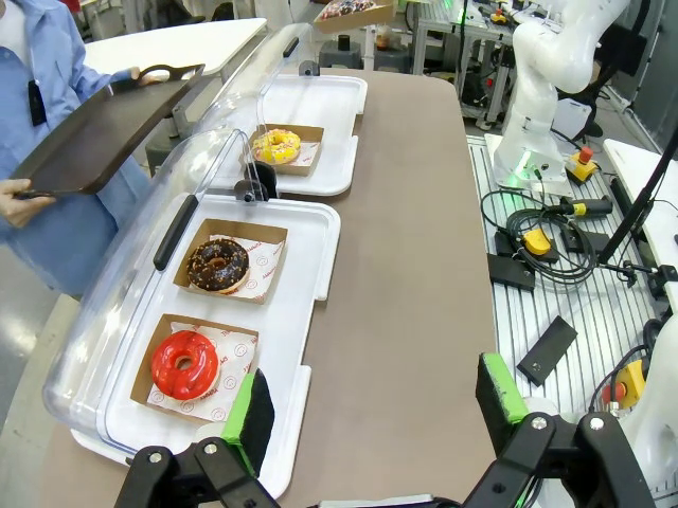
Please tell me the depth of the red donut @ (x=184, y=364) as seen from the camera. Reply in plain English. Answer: Somewhere near 44.8 cm.
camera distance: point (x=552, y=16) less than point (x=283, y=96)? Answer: no
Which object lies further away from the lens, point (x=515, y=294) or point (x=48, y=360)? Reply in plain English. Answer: The more distant is point (x=48, y=360).
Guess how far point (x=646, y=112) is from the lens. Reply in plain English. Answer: About 261.9 cm.
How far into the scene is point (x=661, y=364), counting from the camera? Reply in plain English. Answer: About 29.1 cm.
